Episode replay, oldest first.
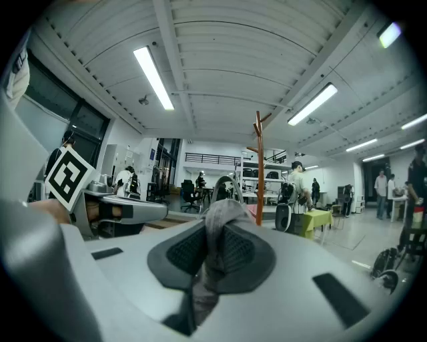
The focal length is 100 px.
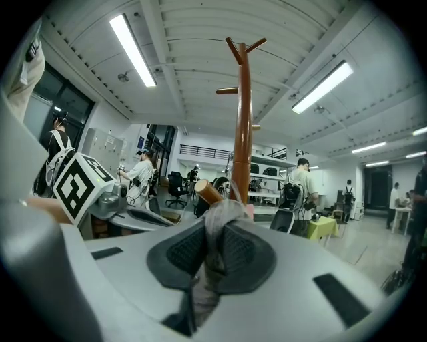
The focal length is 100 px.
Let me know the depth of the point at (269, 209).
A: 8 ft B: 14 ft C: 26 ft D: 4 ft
A: 8 ft
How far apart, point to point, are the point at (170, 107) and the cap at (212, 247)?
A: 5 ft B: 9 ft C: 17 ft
B: 9 ft
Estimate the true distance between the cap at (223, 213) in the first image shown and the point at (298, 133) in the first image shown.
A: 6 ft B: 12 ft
B: 12 ft
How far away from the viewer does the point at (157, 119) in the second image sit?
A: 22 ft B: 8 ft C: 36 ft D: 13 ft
B: 8 ft
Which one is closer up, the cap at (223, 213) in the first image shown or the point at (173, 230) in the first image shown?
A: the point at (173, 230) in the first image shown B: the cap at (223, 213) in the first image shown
A: the point at (173, 230) in the first image shown
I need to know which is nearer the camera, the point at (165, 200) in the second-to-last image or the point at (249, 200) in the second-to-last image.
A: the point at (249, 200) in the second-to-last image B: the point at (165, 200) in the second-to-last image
B: the point at (165, 200) in the second-to-last image
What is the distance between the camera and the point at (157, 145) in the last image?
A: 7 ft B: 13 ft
B: 13 ft
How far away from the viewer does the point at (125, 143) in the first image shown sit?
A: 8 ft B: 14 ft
A: 8 ft
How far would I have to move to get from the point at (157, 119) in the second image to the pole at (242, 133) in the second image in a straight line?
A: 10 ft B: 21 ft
A: 10 ft
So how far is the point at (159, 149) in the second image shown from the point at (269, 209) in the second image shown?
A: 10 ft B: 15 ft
B: 15 ft
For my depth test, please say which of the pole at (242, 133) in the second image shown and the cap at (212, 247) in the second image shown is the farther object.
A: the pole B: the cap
A: the pole
